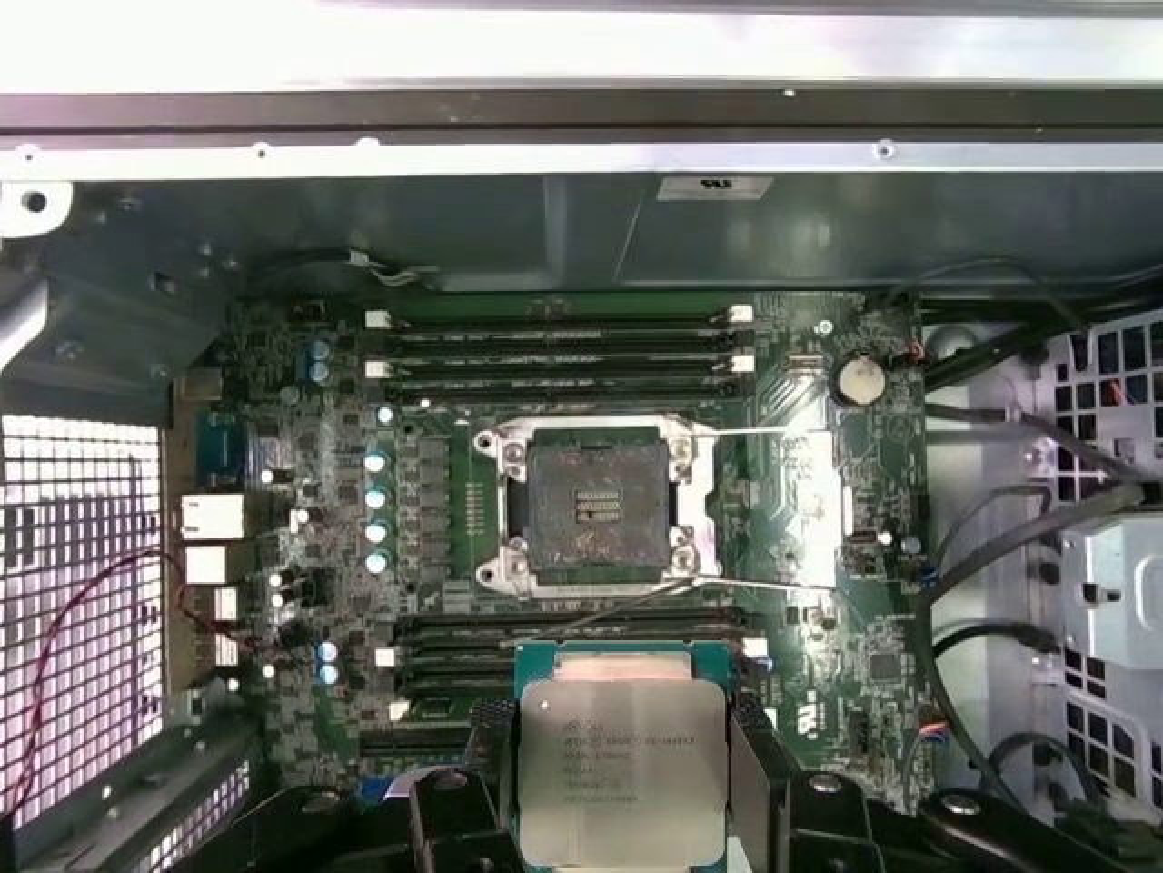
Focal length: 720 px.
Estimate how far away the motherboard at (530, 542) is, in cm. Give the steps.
Actual size ≈ 28.1 cm
Endpoints: (263, 540), (926, 547)
Size in pixels = √((926 - 263)² + (547 - 540)²) = 663 px
Depth = focal length · actual size / size in pixels = 720 · 28.1 / 663 = 30.5 cm
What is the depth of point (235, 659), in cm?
28.5
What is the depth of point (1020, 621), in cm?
32.3
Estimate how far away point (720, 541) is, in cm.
30.7
